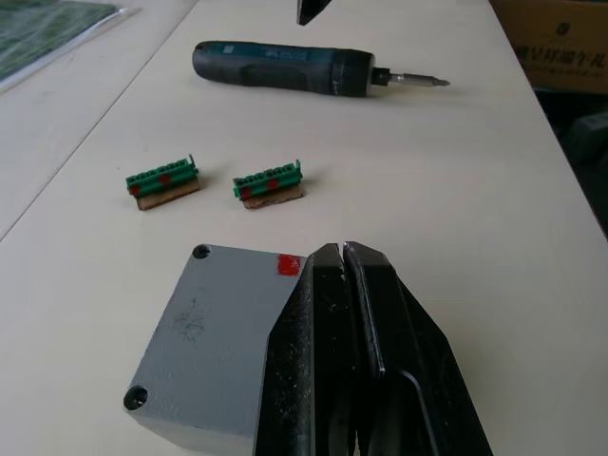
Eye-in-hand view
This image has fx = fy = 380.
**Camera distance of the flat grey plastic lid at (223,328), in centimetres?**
13.7 centimetres

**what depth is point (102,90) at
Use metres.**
0.346 metres

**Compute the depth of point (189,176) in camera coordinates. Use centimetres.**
25.3 centimetres

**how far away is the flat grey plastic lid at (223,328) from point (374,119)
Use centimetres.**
23.2 centimetres

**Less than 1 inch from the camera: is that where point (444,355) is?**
no

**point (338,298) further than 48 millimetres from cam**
yes

